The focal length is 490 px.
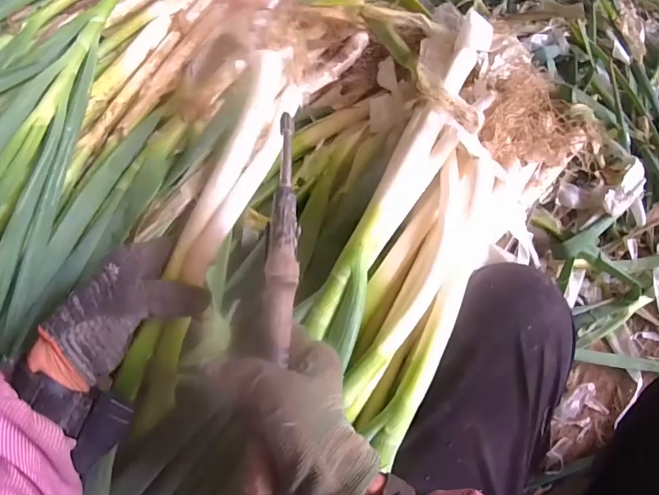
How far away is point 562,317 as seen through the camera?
1.356 feet

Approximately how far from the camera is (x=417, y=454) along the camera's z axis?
0.366 meters

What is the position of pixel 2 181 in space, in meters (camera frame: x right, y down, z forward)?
(-0.302, -0.074, 0.381)

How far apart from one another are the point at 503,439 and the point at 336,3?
0.489m

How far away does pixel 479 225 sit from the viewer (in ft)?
1.505

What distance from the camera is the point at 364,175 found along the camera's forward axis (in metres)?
0.536

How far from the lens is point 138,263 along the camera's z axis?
349mm

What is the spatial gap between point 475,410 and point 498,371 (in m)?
0.037

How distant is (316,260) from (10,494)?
38.1 centimetres

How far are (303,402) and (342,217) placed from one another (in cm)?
30.3

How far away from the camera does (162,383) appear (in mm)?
380

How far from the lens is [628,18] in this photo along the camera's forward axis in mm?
901

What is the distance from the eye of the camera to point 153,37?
473mm

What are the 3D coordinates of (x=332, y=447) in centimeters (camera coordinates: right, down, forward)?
(0.4, 10.9, 25.2)

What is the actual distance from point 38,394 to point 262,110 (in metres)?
0.283

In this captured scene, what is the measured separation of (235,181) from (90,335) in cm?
16.6

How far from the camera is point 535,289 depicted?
16.14 inches

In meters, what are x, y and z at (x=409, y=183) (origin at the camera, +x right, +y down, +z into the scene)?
(0.073, -0.059, 0.437)
